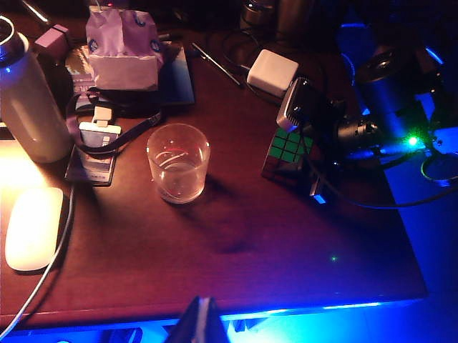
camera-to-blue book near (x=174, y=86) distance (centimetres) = 57.7
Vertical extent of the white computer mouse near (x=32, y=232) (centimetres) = 1.8
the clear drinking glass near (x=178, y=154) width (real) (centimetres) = 7.2
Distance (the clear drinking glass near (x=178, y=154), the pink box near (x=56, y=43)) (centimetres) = 30.6
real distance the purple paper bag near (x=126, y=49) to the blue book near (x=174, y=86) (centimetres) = 10.8
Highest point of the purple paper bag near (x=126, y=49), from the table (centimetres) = 9.3
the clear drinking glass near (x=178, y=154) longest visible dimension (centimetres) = 11.5
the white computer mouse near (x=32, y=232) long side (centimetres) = 11.0
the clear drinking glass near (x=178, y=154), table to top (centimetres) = 8.8
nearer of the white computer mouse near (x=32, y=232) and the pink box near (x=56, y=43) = white computer mouse
